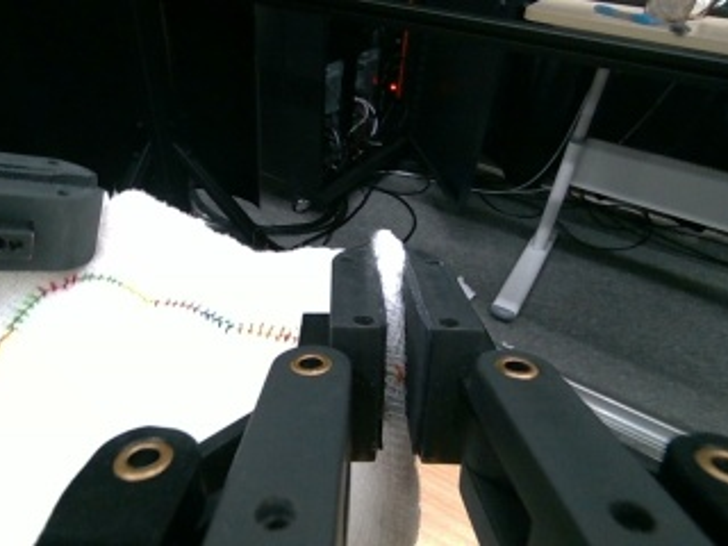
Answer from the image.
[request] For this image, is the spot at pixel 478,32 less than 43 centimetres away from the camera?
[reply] no
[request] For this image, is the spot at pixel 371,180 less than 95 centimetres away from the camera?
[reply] no
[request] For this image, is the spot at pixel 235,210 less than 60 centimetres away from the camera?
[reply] no
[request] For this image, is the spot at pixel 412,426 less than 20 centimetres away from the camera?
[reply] yes
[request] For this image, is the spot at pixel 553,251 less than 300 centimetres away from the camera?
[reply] yes
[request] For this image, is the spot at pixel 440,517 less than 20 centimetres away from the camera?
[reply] no
